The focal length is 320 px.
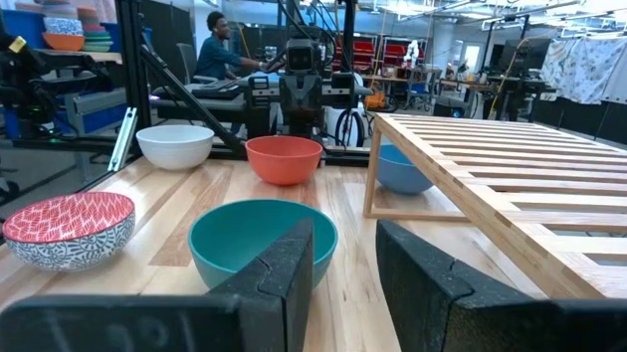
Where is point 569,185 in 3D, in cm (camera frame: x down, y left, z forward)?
(0.7, -19.0, 23.4)

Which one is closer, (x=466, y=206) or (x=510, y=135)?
(x=466, y=206)

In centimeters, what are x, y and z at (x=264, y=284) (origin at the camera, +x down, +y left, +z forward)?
(2.1, 1.0, 6.3)

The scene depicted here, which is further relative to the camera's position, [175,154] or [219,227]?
[175,154]

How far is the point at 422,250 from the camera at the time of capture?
0.078 meters

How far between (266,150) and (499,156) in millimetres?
488

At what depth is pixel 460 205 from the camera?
0.714 ft

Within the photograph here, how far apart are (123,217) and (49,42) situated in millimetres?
2228

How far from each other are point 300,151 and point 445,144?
42.1 centimetres

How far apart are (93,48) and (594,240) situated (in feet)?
9.070

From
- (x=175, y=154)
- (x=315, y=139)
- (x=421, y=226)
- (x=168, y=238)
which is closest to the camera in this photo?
(x=168, y=238)

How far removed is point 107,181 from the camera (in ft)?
1.935

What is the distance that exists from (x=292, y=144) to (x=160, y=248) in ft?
1.209

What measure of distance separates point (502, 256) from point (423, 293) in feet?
1.518

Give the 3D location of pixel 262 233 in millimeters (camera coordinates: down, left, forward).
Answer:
(68, 61, 385)

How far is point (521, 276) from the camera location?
40.7 centimetres

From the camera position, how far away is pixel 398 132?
1.179 feet

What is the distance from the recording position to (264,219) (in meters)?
0.388

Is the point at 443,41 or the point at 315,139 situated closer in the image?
the point at 315,139

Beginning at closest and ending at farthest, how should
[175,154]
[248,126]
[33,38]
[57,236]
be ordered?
1. [57,236]
2. [175,154]
3. [248,126]
4. [33,38]

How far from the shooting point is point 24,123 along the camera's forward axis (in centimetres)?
70.5

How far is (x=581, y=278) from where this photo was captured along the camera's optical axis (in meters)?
0.124

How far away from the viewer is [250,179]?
2.131 feet
